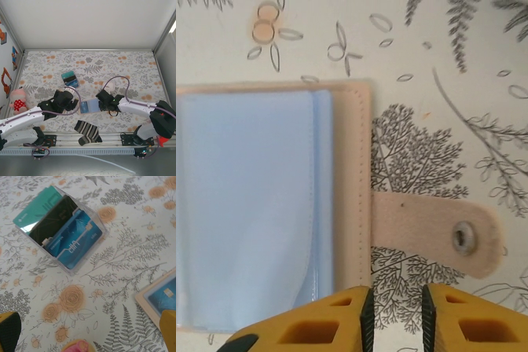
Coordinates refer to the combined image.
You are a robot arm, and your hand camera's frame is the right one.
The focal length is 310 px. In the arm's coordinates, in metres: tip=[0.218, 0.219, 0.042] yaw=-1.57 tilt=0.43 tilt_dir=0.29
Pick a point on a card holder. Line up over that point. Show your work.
Card holder: pixel (262, 204)
Going straight down, the gripper lands at: (408, 269)
Offset right in the image ≈ -0.057 m
Offset up in the image ≈ 0.026 m
Image right, in the arm's axes = (cos(yaw), sin(yaw)) = (cos(-1.57), sin(-1.57)) = (0.001, -1.000)
Image up, in the arm's axes = (-sin(yaw), cos(yaw)) = (1.000, 0.001)
Move = offset right × image right + offset up × image up = -0.057 × (0.001, -1.000) + 0.026 × (1.000, 0.001) = (0.026, 0.057) m
Goal = tip + move = (0.218, 0.219) + (0.026, 0.057) = (0.244, 0.276) m
Length of the move = √(0.026² + 0.057²) = 0.063 m
Lined up before moving (within 0.02 m)? 0.063 ≥ 0.02, so no
